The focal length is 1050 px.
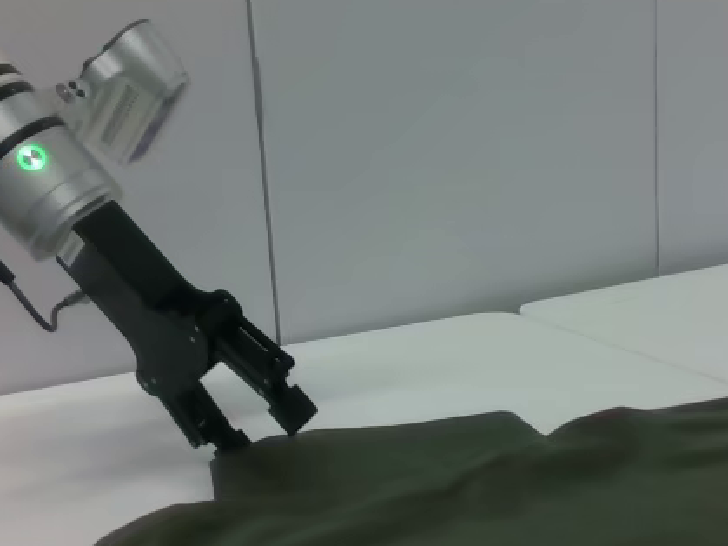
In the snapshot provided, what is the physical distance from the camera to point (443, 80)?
87.1 cm

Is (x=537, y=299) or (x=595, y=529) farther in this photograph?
(x=537, y=299)

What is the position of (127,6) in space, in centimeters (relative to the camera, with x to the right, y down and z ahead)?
(-16.8, -19.0, 75.7)

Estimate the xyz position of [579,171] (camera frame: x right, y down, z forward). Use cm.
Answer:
(19.6, -9.2, 94.9)

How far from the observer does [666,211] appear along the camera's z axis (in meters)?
1.002

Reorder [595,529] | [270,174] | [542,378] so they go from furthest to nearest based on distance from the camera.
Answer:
1. [270,174]
2. [542,378]
3. [595,529]

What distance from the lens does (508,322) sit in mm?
868

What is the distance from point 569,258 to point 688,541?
0.532 metres

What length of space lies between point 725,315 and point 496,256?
20.0cm

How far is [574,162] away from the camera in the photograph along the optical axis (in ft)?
3.097

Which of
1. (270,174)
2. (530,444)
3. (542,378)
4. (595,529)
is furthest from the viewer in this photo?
(270,174)

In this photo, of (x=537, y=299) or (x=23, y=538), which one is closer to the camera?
(x=23, y=538)

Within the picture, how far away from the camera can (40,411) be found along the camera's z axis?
716mm

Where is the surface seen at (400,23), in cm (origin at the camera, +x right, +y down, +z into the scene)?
(2.9, -20.1, 84.6)

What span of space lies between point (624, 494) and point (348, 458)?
154 mm

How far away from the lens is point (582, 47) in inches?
36.42

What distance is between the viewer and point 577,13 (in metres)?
0.915

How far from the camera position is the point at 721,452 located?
21.41 inches

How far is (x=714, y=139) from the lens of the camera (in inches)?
39.77

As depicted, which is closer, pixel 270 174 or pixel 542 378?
pixel 542 378

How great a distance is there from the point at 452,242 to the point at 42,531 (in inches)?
18.49

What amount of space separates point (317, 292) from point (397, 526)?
0.390m

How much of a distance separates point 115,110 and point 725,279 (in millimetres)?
630
